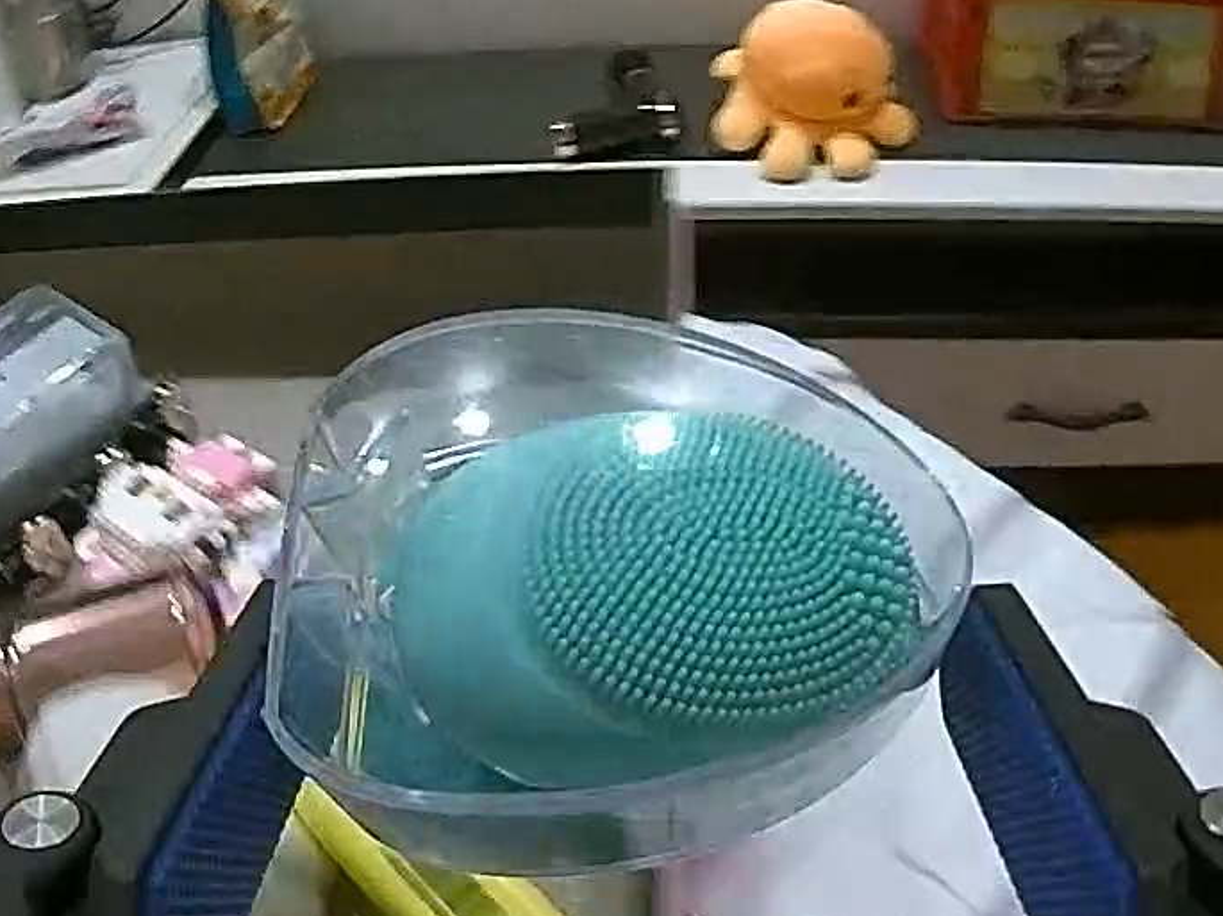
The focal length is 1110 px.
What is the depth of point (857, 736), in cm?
9.3
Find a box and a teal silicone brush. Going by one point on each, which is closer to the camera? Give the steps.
Box: pixel (1113, 45), depth ~ 102.1 cm
Teal silicone brush: pixel (627, 593), depth ~ 9.4 cm
Comparison: 9.4 < 102.1
Answer: teal silicone brush
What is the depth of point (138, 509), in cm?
25.0
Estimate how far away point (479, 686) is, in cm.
9.2
